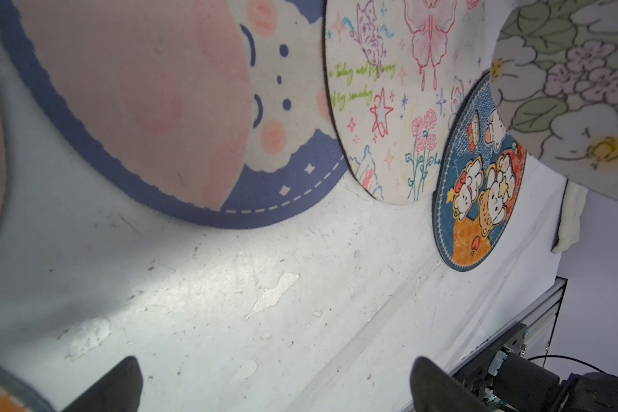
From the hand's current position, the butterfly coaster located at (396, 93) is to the right.
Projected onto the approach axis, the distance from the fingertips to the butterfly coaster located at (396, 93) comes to one hundred twenty-nine millimetres.
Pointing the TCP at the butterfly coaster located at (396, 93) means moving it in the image up.
